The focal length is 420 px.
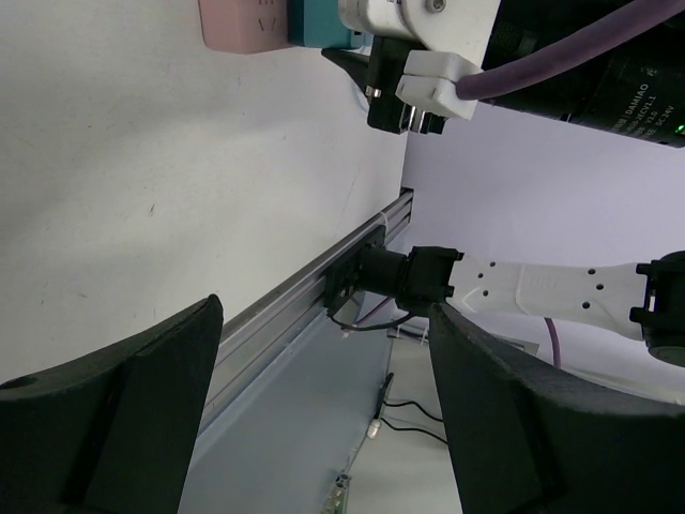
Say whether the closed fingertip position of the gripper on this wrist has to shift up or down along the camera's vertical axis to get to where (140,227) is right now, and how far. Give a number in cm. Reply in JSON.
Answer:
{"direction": "up", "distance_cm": 3.6}

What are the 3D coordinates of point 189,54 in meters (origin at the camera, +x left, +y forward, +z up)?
(0.085, 0.235, 0.116)

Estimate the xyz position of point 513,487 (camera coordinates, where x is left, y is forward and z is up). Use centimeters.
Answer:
(-3.2, 7.6, -4.2)

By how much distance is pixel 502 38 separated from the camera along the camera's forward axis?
0.577 ft

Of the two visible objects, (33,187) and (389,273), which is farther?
(389,273)

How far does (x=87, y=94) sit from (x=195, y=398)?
0.489ft

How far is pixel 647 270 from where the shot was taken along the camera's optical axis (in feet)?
1.237

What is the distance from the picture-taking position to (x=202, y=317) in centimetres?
12.9

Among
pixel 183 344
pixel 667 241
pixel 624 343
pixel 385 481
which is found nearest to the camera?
pixel 183 344

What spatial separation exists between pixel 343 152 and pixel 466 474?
1.318 feet

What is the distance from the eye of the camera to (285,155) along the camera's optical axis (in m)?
0.356

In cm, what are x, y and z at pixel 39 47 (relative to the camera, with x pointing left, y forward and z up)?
(12.0, 16.4, 8.4)

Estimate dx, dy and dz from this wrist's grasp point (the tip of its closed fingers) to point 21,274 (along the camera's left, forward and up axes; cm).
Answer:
(13.2, 2.9, 1.1)

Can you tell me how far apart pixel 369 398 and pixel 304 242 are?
1.983 feet

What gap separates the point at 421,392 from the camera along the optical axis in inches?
42.62

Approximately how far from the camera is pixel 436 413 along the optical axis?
1.083 m

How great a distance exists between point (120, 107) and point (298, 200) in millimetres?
205

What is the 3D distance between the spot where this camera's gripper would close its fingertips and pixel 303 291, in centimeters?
30.4

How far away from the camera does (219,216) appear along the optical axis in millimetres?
294

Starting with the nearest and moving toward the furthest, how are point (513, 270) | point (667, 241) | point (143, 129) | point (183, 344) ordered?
point (183, 344) < point (143, 129) < point (513, 270) < point (667, 241)

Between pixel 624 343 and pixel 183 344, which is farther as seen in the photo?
pixel 624 343

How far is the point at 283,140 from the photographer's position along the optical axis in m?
0.347

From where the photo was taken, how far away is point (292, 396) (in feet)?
1.637

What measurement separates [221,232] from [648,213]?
27.29 inches

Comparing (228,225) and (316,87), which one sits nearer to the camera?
(228,225)

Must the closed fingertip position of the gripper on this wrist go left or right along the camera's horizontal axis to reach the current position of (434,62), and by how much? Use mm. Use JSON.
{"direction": "right", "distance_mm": 35}

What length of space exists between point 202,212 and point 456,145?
59.0cm
